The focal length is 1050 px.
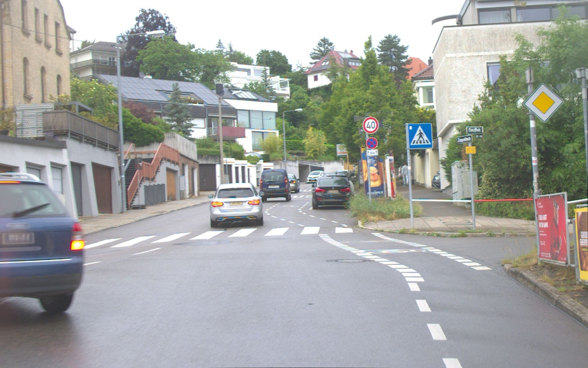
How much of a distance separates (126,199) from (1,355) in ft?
140

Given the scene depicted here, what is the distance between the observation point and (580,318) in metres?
10.9

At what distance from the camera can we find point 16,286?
940 centimetres

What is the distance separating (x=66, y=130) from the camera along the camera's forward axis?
43236 millimetres

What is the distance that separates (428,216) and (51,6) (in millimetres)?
30224

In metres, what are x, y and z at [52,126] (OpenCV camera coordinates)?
(-9.93, -2.20, 43.53)

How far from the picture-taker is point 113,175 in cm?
4995

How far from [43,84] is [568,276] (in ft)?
147

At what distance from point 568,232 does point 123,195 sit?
39504 mm

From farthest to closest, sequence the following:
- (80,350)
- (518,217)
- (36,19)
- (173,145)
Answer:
(173,145), (36,19), (518,217), (80,350)

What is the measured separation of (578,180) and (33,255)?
26752 mm

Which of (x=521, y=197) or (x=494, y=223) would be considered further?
(x=521, y=197)

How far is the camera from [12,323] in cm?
1022

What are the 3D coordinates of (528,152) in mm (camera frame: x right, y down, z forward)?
(7575, -890, 33579)

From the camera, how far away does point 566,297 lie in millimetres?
12099

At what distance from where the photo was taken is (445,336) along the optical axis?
972cm

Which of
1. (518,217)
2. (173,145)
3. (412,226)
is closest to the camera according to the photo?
(412,226)

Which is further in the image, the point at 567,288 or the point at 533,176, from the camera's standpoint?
the point at 533,176

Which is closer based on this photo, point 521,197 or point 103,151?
point 521,197

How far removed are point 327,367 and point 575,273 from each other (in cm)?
638

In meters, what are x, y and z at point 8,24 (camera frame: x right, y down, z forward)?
(-14.03, -7.64, 51.87)

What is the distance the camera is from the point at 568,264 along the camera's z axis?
13588 mm

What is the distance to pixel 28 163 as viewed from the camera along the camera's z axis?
3679 centimetres
